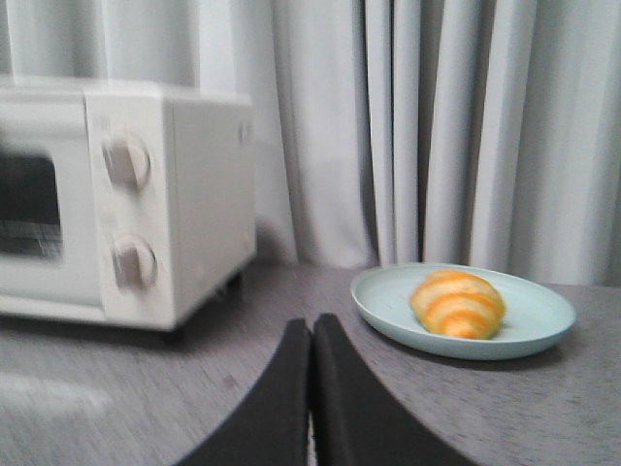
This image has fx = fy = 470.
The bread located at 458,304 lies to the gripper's right.
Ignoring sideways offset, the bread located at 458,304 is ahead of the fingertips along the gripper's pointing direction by 26.0 centimeters.
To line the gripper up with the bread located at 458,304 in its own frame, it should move 12.8 centimeters to the right and 13.9 centimeters down.
